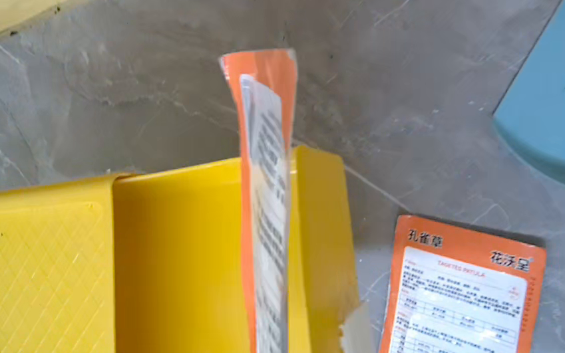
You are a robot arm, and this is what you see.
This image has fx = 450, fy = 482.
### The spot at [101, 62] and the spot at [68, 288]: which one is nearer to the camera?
the spot at [68, 288]

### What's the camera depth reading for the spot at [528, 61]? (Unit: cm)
35.6 cm

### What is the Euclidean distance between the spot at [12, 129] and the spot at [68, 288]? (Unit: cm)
46.1 cm

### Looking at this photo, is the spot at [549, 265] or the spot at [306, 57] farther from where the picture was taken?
the spot at [306, 57]

